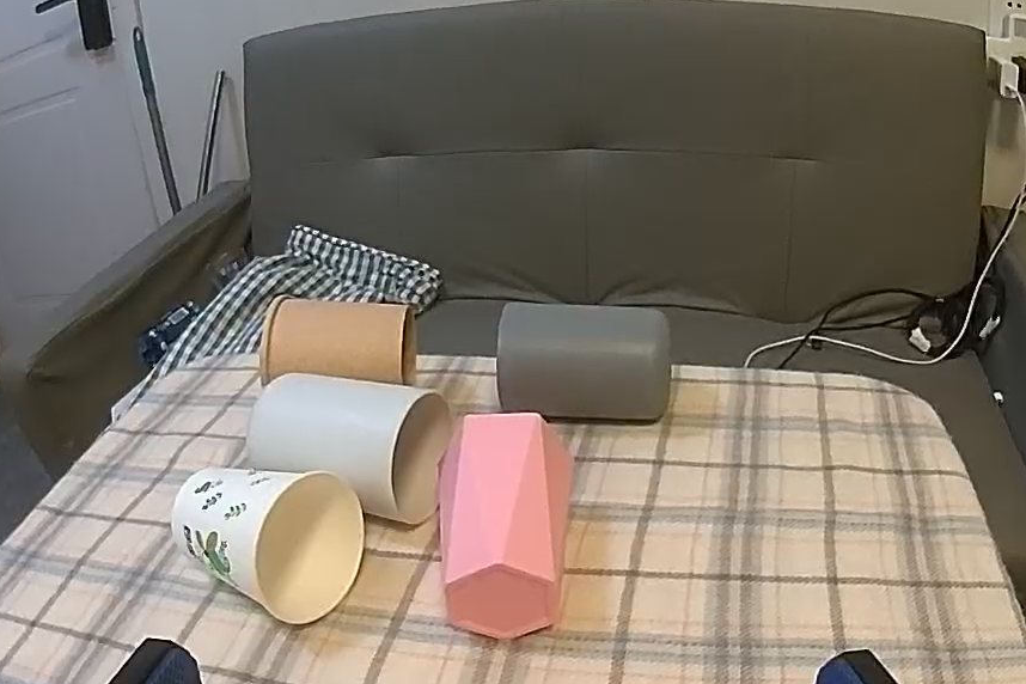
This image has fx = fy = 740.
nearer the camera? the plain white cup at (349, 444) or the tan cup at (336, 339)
the plain white cup
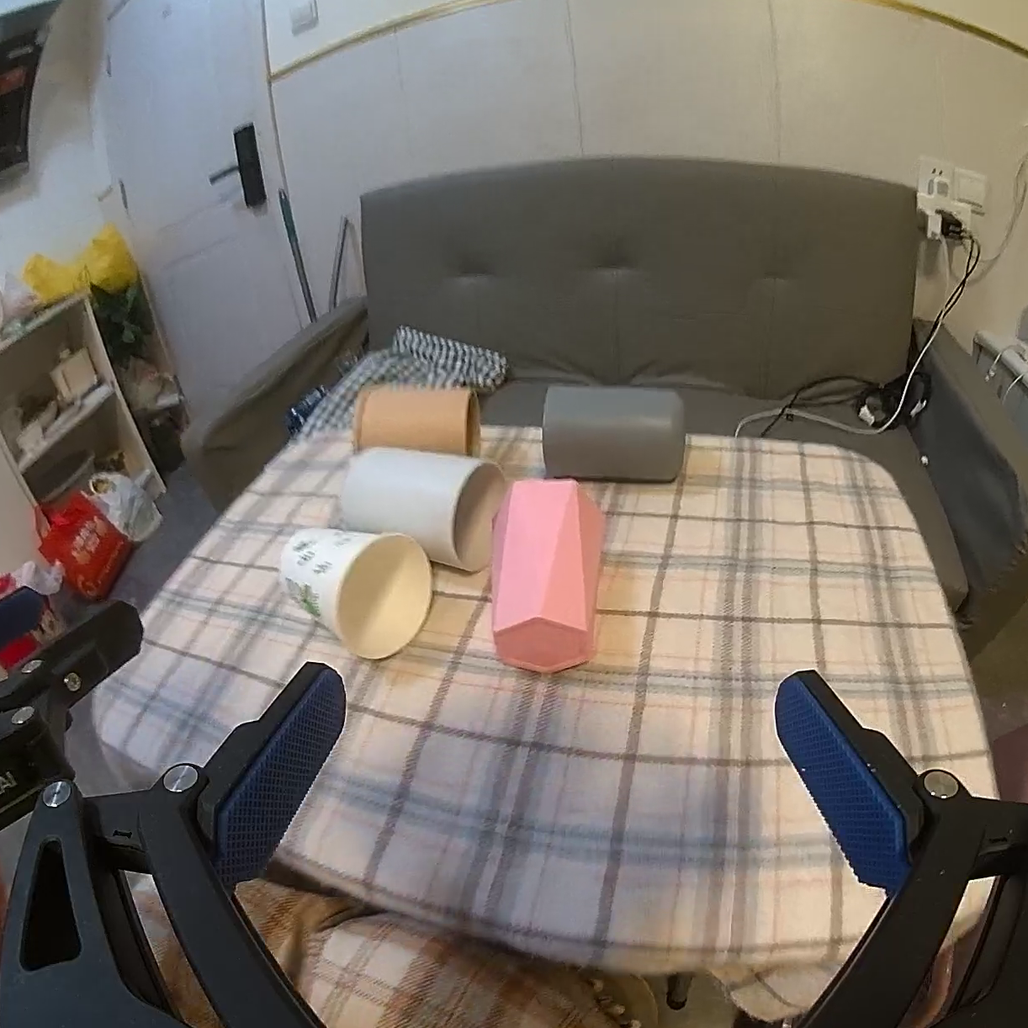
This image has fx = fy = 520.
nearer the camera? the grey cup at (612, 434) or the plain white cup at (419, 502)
the plain white cup
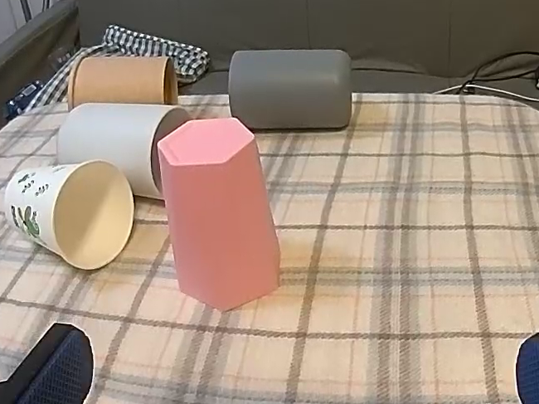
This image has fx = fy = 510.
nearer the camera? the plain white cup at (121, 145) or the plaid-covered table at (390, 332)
the plaid-covered table
